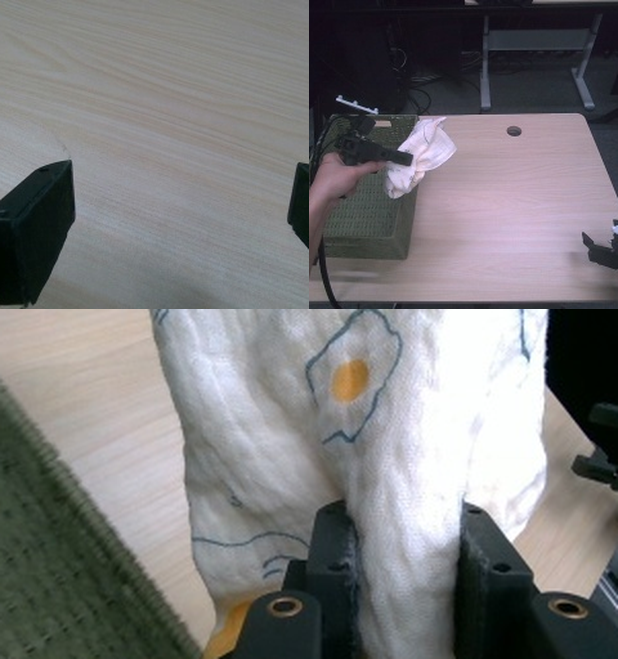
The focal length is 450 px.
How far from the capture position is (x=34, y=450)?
194mm

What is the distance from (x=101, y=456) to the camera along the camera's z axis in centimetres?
32.0

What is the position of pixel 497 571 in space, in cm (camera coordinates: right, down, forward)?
(3.3, 1.5, 7.3)

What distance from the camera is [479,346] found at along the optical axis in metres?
0.084

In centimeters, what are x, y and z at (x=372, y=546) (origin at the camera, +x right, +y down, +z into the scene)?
(1.2, 1.2, 8.6)

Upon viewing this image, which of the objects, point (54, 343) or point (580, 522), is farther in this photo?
point (580, 522)

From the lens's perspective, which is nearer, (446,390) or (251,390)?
(446,390)

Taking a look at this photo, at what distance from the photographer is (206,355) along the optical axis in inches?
4.20

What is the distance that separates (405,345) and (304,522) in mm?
51

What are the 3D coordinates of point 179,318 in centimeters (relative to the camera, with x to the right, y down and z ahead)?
(-2.8, -3.7, 10.5)

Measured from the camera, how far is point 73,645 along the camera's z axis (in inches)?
10.20

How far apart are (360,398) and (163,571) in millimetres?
248

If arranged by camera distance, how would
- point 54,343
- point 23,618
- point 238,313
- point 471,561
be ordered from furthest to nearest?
point 54,343 > point 23,618 > point 238,313 > point 471,561

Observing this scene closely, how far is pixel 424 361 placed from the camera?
83mm

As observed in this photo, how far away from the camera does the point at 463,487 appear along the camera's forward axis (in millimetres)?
86

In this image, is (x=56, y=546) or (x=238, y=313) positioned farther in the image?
(x=56, y=546)

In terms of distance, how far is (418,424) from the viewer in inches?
3.28

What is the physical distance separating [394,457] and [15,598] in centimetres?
25.8

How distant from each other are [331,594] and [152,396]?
1.024ft

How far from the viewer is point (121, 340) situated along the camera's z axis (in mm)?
361

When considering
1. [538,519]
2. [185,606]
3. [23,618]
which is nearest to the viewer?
[23,618]

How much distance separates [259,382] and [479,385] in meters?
0.049
